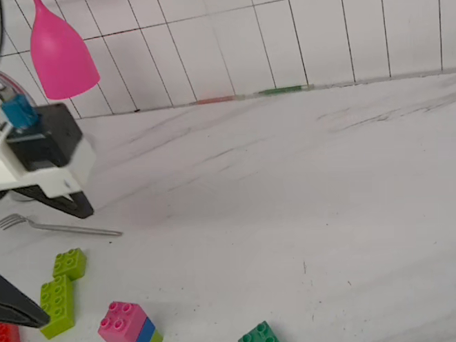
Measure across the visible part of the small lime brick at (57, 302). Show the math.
Real size ≈ 6.0 cm
Edges: (57, 279), (57, 334)
Apparent size = 334 − 279 = 55 px
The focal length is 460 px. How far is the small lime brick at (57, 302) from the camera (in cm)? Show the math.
Distance = focal length × real size / apparent size = 460 × 6.0 / 55 = 50.2 cm
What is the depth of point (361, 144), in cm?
62.0
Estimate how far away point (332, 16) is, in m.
0.69
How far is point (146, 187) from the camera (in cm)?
67.8
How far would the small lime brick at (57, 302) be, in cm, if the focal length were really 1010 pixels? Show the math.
Distance = focal length × real size / apparent size = 1010 × 6.0 / 55 = 110.2 cm
